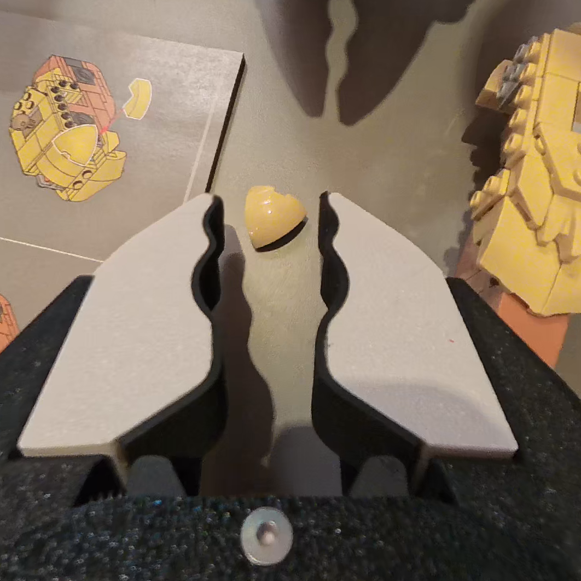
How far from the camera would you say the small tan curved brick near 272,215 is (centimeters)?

Around 14.5 centimeters.

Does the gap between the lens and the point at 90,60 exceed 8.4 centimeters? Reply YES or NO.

YES

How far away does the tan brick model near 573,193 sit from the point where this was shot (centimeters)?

Estimated at 9.9 centimeters.

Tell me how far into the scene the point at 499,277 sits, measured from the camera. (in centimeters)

Approximately 10.8 centimeters.

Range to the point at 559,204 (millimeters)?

Close to 101 millimeters.

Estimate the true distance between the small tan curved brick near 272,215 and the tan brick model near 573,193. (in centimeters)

I'd say 8.3 centimeters.

